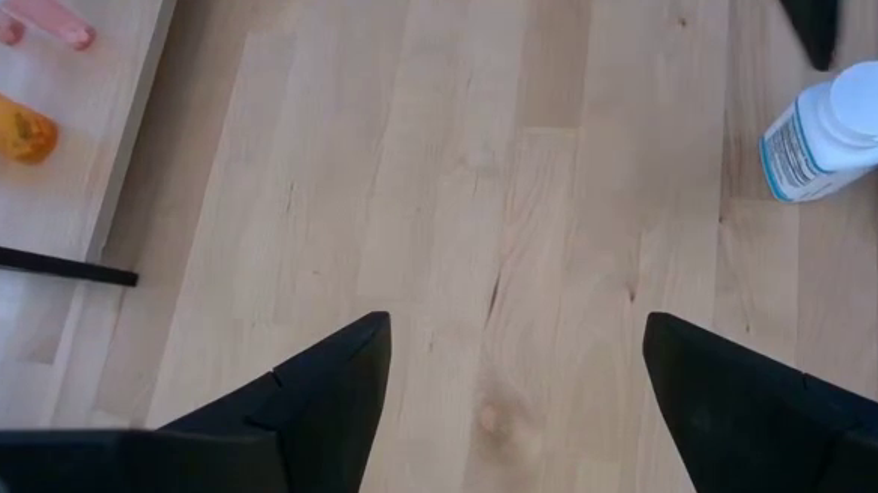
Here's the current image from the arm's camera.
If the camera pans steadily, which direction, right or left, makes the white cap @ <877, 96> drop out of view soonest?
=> Left
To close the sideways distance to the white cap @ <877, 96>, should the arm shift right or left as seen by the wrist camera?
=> Right
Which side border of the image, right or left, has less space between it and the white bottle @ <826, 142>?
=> Right
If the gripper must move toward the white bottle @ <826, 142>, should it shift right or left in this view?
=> Right
